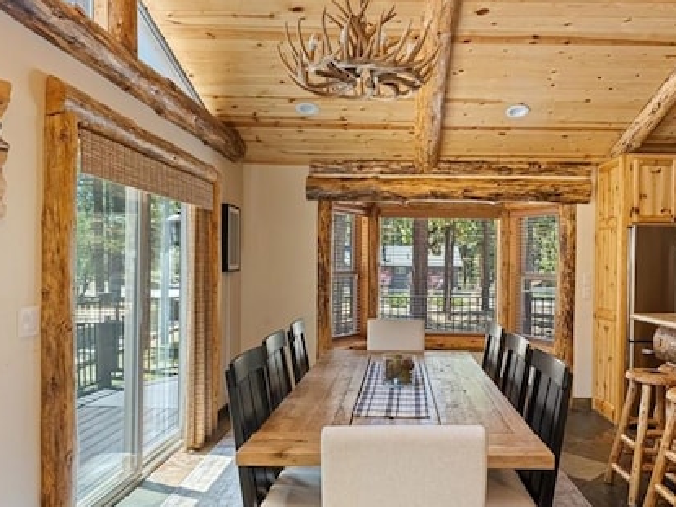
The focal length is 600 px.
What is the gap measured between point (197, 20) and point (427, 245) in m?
3.84

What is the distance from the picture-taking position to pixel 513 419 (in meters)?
2.36

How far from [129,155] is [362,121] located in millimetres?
2205

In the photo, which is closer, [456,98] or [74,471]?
[74,471]

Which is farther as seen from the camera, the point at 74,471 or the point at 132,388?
the point at 132,388

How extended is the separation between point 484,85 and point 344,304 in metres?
3.01

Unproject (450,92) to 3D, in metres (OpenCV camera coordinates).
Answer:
(0.84, -1.20, 4.42)

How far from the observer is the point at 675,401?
285cm

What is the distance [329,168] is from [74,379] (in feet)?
11.4

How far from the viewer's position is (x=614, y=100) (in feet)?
14.4

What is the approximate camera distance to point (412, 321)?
4.51 metres

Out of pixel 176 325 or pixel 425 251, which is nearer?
pixel 176 325

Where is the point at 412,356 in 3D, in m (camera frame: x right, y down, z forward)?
(0.49, 0.67, 3.87)

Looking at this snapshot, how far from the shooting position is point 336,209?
251 inches

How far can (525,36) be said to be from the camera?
3.74 metres

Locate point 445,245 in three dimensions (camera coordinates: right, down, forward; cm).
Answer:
(126, -9, 691)

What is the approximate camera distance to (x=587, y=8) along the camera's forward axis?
11.4 ft

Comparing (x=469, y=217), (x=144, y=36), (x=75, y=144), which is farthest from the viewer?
(x=469, y=217)

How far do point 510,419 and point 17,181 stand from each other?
2.14 metres

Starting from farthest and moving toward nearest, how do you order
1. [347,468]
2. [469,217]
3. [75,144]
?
[469,217]
[75,144]
[347,468]

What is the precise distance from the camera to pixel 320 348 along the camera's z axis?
19.0 feet

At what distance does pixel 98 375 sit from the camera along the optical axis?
3.35 metres

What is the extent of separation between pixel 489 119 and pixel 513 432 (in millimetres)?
3202
